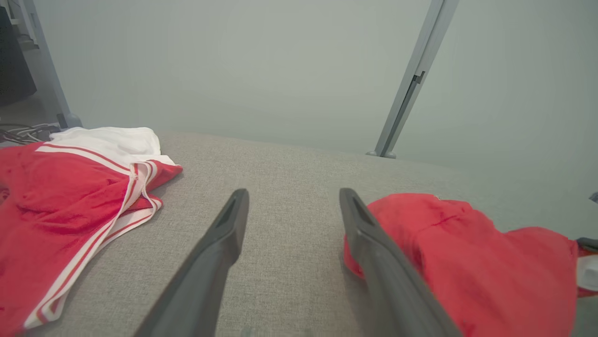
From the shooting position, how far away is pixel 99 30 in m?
0.539

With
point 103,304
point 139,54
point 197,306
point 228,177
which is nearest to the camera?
point 197,306

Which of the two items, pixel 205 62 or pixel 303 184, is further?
pixel 205 62

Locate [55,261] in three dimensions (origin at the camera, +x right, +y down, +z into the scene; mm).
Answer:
(-197, 79, 178)

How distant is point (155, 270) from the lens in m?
0.199

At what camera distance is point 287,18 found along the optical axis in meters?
0.553

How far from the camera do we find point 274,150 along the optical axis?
414mm

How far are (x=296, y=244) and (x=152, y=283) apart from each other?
0.131m

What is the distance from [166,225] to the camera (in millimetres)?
239

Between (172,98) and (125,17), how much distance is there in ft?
0.688

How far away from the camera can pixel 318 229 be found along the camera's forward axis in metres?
0.262

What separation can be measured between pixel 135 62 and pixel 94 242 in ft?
1.853

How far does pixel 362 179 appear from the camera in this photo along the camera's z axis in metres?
0.367

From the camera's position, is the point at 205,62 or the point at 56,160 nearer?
the point at 56,160

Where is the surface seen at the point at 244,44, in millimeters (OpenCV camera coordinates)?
(-135, -302, 580)

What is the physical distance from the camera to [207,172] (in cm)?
32.3

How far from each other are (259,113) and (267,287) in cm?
55.3

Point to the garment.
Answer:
(467, 252)
